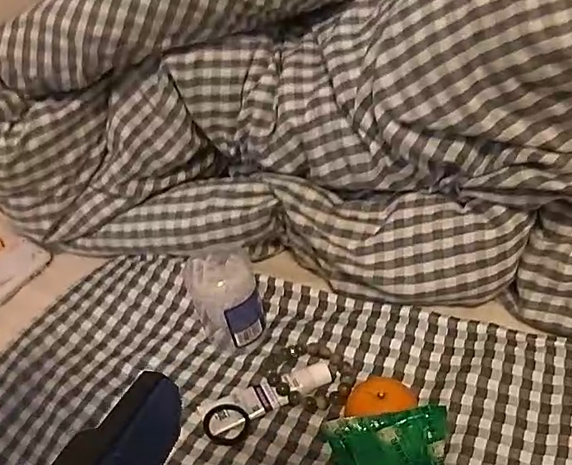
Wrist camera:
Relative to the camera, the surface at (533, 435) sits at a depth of 34.4 cm.
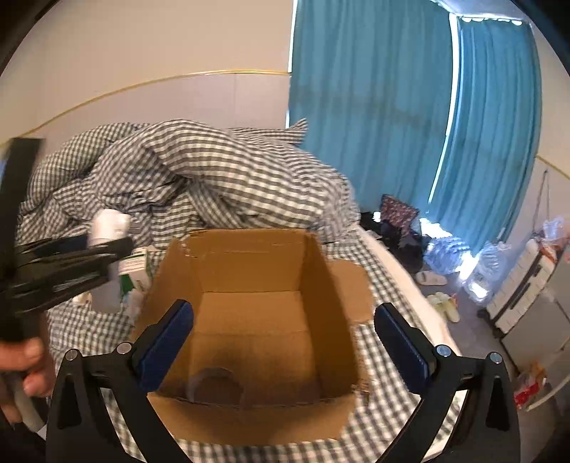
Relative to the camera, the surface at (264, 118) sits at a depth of 121.3 cm.
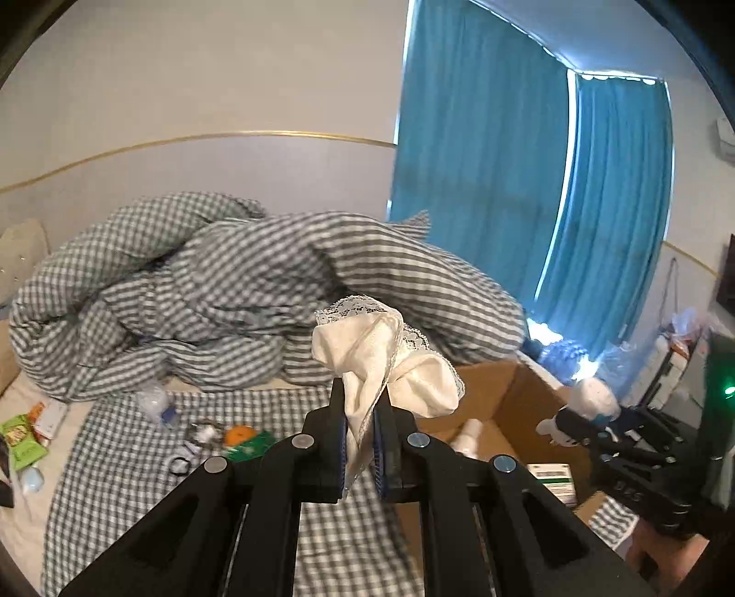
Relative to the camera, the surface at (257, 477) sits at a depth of 6.2 cm.
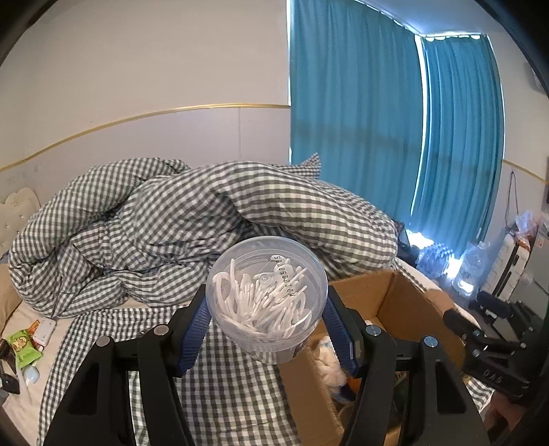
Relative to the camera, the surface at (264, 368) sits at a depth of 35.7 cm.
